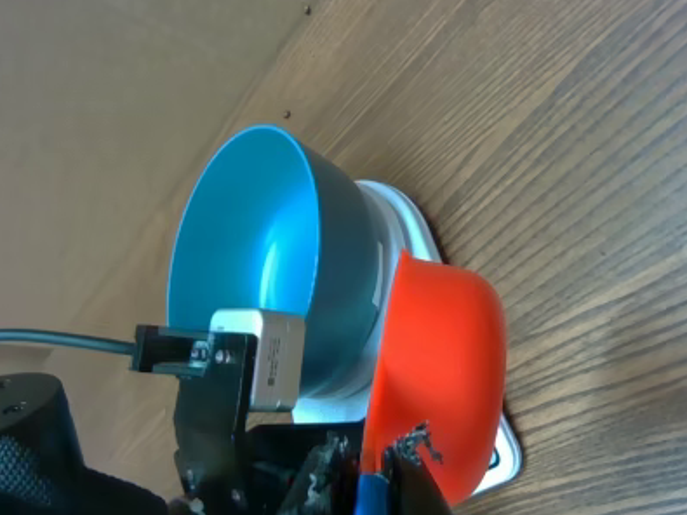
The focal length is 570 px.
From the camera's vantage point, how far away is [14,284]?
30.60 inches

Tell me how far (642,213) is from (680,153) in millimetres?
31

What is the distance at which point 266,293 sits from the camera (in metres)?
0.406

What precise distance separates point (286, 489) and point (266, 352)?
55mm

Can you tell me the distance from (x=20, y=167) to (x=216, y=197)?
340mm

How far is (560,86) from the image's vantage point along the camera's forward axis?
0.301m

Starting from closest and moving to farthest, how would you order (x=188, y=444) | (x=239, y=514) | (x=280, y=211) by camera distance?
(x=239, y=514) < (x=188, y=444) < (x=280, y=211)

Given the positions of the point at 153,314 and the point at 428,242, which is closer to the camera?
the point at 428,242

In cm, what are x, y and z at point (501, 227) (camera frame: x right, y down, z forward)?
(9.0, -1.7, 31.5)

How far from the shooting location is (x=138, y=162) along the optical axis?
0.642 m

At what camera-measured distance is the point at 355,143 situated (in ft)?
1.413

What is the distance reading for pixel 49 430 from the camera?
171mm

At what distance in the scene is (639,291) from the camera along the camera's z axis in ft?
0.820

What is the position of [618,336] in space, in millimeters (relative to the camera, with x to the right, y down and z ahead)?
(128, 37, 253)

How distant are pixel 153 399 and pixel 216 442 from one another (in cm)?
43.0

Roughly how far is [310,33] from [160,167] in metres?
0.250

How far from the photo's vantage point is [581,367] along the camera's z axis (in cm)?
26.4

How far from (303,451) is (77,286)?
2.193ft

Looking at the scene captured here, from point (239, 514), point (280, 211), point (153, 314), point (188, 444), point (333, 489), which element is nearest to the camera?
point (333, 489)

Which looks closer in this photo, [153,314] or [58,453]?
[58,453]

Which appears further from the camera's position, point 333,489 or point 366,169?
point 366,169

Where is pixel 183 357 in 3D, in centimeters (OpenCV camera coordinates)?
(-6.8, 4.3, 24.6)

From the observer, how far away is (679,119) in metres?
0.249
